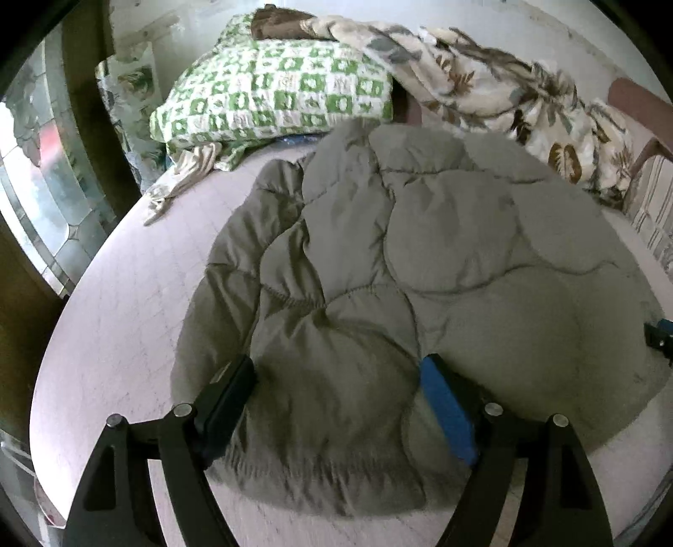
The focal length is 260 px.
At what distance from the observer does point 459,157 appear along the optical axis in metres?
0.171

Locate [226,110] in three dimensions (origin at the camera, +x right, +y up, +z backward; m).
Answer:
(-0.205, 0.336, -0.369)

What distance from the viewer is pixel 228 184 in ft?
1.332

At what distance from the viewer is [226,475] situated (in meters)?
0.087

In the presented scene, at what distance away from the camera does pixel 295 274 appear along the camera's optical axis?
0.511 ft

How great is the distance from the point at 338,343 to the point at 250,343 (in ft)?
0.145

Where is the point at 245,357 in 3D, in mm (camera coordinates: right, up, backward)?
(-39, -30, -104)

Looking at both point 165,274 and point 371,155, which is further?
point 165,274

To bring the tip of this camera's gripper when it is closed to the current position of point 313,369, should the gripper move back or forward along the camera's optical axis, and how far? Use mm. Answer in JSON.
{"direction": "back", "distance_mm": 20}

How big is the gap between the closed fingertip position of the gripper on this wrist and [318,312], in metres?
0.025

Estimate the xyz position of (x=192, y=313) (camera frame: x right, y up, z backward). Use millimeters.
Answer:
(-80, -14, -129)

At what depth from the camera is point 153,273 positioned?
278 millimetres

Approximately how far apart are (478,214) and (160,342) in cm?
28.6

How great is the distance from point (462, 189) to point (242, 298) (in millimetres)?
152

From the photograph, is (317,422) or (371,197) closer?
(317,422)

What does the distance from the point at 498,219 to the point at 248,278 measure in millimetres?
158

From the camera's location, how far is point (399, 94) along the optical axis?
385mm

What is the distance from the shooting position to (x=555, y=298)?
0.098m

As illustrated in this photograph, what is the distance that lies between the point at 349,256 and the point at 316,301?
3.2 centimetres

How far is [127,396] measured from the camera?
16.9 cm

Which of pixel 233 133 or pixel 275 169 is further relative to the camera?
pixel 233 133

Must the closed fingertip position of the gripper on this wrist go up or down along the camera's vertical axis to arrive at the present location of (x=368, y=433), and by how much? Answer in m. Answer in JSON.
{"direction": "down", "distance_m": 0.023}

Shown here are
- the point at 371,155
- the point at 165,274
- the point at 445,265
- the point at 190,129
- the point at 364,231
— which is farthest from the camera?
the point at 190,129

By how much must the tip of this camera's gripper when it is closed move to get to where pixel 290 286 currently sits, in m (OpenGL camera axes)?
(-0.026, 0.036, -0.021)

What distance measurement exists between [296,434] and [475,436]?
2.66 inches

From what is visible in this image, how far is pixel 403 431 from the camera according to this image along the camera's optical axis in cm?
9.2

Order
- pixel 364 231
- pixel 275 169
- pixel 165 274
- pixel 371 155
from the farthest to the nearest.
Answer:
pixel 165 274
pixel 275 169
pixel 371 155
pixel 364 231
